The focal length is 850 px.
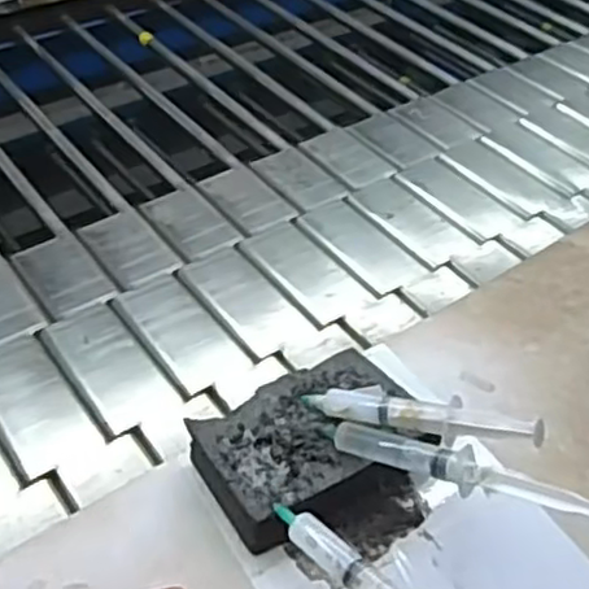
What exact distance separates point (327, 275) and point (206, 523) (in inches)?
11.78

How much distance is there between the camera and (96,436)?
1.980ft

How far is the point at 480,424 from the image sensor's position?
18.37 inches

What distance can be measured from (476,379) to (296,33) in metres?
0.677

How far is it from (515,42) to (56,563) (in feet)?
2.980

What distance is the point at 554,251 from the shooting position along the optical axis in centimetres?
72.1

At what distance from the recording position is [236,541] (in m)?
0.490

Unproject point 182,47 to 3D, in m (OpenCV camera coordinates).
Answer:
(-0.145, -0.320, 1.083)

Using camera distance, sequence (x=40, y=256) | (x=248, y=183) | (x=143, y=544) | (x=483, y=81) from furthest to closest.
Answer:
(x=483, y=81), (x=248, y=183), (x=40, y=256), (x=143, y=544)

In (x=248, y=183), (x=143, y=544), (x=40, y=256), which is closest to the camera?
(x=143, y=544)

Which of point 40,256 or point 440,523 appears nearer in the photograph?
point 440,523

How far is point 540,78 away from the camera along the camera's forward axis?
1034 millimetres

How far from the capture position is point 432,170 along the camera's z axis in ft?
2.853

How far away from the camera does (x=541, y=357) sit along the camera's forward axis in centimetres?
60.6

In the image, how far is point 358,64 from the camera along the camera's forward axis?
1.083 metres

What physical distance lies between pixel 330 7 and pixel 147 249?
581 millimetres

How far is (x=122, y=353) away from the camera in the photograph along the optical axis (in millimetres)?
663

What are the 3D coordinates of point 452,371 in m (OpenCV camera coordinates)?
(0.109, 0.053, 0.596)

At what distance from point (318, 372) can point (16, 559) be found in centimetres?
20.5

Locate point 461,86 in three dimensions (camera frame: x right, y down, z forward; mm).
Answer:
(199, -249, 1005)

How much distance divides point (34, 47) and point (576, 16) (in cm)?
75.2

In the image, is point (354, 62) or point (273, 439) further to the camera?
point (354, 62)

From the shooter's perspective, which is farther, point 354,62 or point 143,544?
point 354,62
